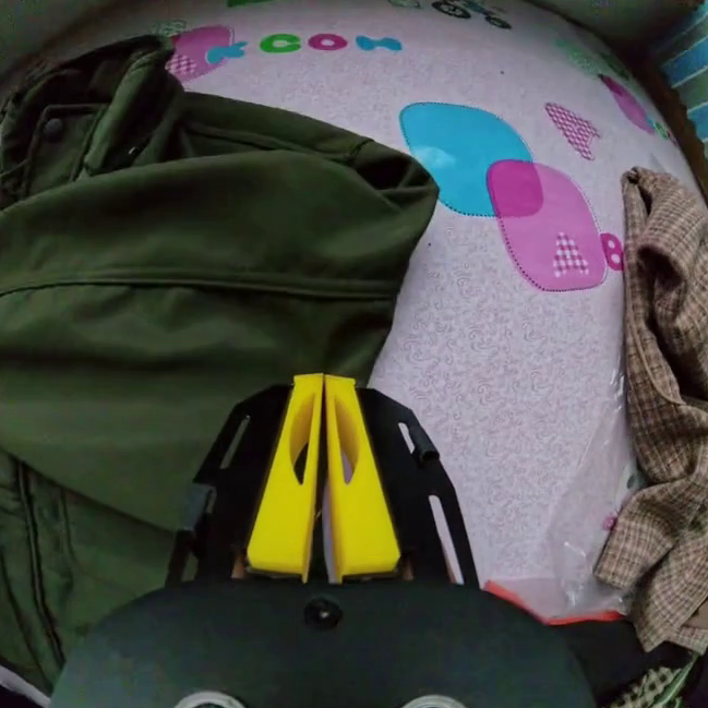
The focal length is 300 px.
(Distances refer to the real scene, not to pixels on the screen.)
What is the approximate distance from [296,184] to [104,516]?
0.702 ft

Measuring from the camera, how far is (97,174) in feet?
0.352

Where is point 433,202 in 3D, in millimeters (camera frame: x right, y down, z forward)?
(40, -75, 139)

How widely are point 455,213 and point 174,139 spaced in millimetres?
170

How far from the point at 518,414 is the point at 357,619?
0.537ft

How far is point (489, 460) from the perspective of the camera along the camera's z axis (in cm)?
16.4

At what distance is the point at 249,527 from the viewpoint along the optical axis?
0.058m

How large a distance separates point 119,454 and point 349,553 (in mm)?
133

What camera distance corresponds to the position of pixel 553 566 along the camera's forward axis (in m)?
0.168

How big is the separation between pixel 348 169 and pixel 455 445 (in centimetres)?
15.2

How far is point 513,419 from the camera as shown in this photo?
16.9cm

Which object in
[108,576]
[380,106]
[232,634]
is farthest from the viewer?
[380,106]

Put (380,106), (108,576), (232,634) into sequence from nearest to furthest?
(232,634) → (108,576) → (380,106)

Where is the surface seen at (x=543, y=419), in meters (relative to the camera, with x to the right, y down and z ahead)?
(0.122, 0.040, 0.172)

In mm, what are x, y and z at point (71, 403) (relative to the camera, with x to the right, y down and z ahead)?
(-152, 24, 118)

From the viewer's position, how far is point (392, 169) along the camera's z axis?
141 mm

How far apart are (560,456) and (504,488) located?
49 mm

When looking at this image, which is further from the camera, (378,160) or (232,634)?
(378,160)

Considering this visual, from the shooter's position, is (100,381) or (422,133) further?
(422,133)

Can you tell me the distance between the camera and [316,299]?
142 millimetres

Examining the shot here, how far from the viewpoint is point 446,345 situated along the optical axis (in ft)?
0.543

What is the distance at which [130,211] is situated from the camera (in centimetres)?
11.6
